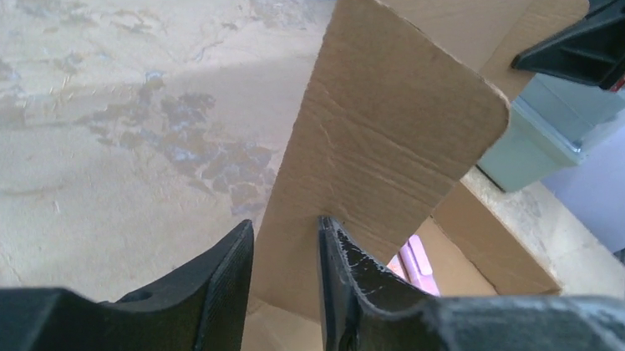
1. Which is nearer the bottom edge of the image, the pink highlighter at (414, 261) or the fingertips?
The pink highlighter at (414, 261) is nearer the bottom of the image than the fingertips.
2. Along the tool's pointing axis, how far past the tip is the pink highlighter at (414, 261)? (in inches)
Around 2.9in to go.
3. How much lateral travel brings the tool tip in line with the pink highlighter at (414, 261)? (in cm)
That's 10.7cm to the right.
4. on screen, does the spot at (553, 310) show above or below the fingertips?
In the picture, the spot at (553, 310) is below the fingertips.
